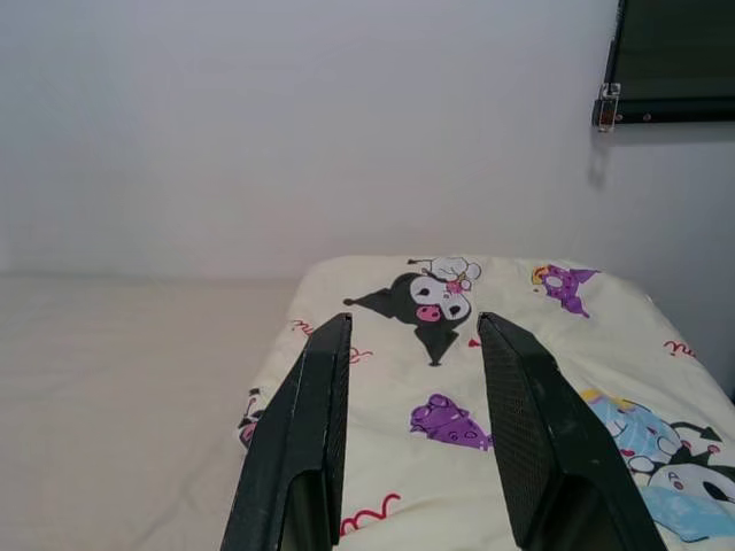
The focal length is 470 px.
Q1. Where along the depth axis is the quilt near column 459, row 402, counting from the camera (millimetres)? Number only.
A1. 588

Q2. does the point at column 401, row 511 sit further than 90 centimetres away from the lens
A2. no

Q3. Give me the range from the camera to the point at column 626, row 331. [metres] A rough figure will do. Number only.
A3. 0.72

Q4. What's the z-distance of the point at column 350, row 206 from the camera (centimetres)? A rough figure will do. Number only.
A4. 93

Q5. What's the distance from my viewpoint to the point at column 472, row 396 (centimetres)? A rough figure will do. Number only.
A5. 60

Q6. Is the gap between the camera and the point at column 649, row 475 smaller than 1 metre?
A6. yes

